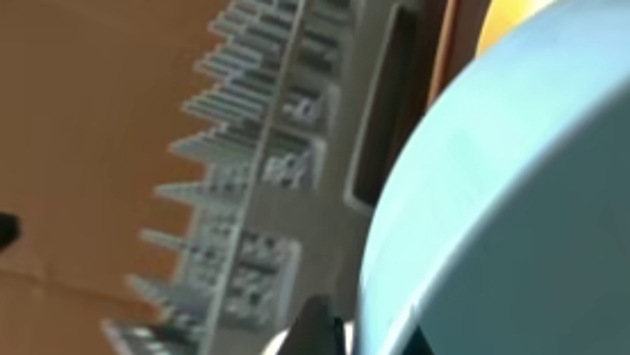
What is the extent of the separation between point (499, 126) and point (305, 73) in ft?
1.397

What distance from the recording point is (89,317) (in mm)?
1077

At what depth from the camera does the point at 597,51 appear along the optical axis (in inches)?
2.93

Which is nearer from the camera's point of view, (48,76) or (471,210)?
(471,210)

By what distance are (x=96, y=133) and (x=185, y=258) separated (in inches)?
11.56

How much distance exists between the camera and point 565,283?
130 millimetres

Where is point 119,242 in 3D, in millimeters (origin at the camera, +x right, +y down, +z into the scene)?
(-280, 90, 1093)

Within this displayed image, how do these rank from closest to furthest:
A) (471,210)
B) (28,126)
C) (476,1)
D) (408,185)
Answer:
(471,210) → (408,185) → (476,1) → (28,126)

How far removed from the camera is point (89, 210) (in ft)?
3.538

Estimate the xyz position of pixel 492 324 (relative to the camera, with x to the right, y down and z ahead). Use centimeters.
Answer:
(3.0, 2.4, 12.7)

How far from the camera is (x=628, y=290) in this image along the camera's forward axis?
133 millimetres

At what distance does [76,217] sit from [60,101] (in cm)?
16.7

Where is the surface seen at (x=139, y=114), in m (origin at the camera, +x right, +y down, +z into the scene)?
(-0.259, -0.095, 1.107)

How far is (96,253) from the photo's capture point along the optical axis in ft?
3.549

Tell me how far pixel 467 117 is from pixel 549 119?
0.076 ft

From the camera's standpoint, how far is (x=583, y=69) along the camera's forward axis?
7.4cm

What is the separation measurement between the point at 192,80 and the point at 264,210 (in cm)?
68.8

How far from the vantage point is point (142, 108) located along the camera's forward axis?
1.107 metres

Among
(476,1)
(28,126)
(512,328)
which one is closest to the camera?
(512,328)

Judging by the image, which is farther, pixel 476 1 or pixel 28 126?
pixel 28 126

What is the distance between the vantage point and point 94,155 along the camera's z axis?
1083mm

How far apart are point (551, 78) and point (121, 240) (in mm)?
1064
